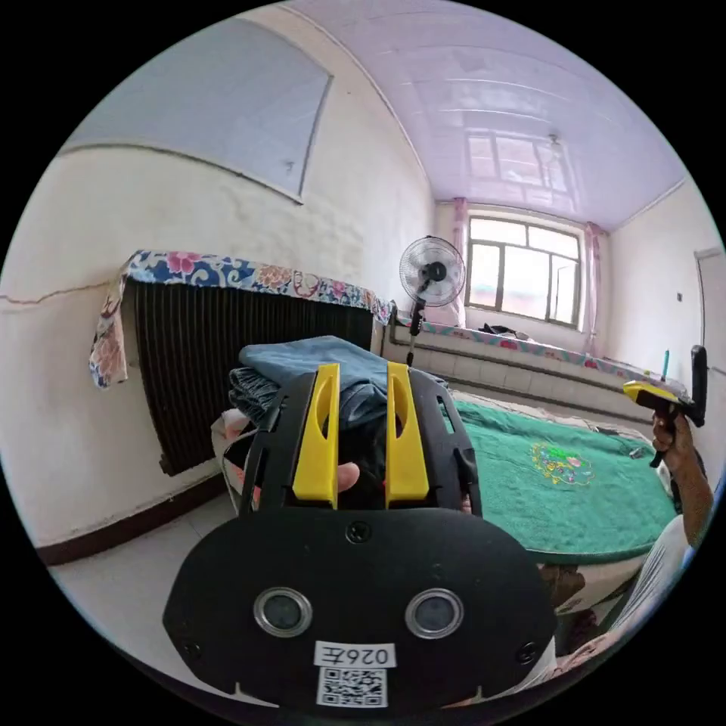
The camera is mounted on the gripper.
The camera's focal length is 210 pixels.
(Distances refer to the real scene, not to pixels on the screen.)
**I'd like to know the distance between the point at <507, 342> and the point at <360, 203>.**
Going straight from the point at <507, 342> to the point at <360, 203> covers 1632 millimetres.

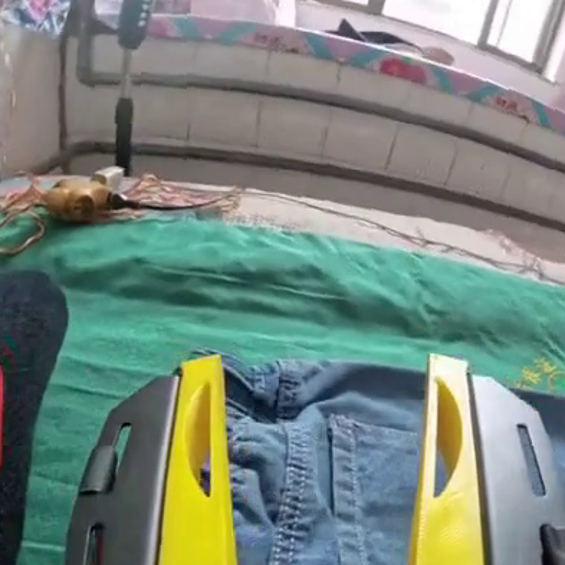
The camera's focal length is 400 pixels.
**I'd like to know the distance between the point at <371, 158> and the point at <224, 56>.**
Going straight from the point at <371, 158> to the point at <224, 56> covers 585 millimetres.

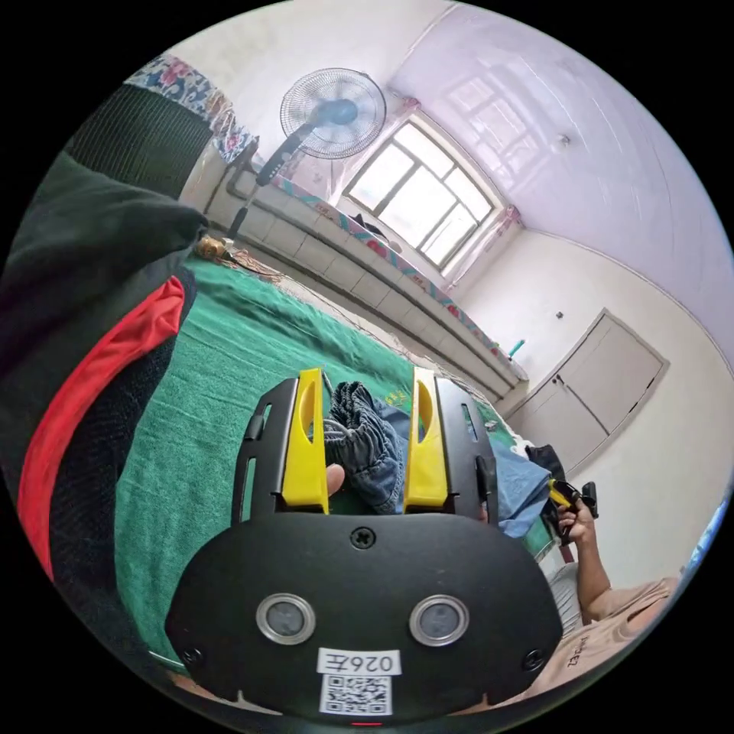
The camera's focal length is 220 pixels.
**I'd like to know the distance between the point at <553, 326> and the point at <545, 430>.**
Going straight from the point at <553, 326> to the point at <545, 430> covers 1410 millimetres.

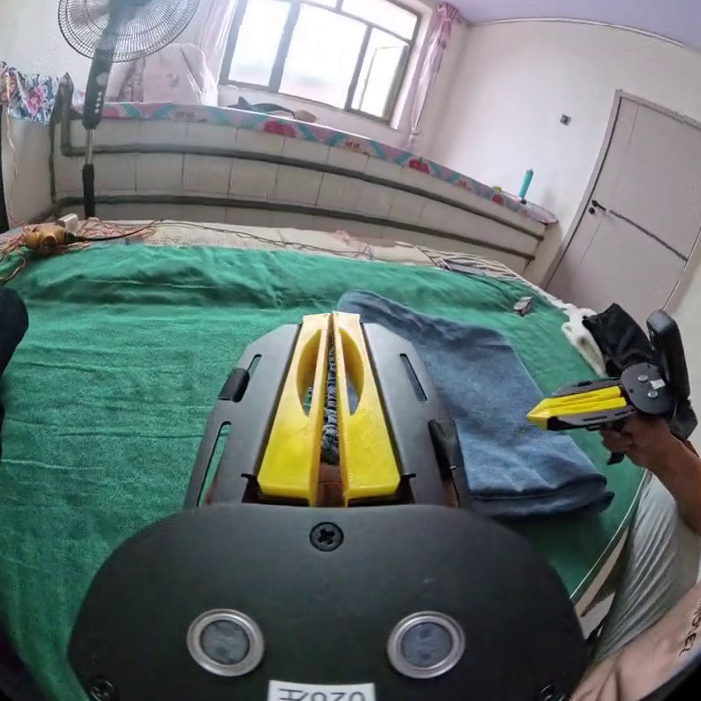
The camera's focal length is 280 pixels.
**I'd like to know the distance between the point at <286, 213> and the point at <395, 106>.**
Going straight from the point at <286, 213> to the point at <395, 106> covers 3071 millimetres.

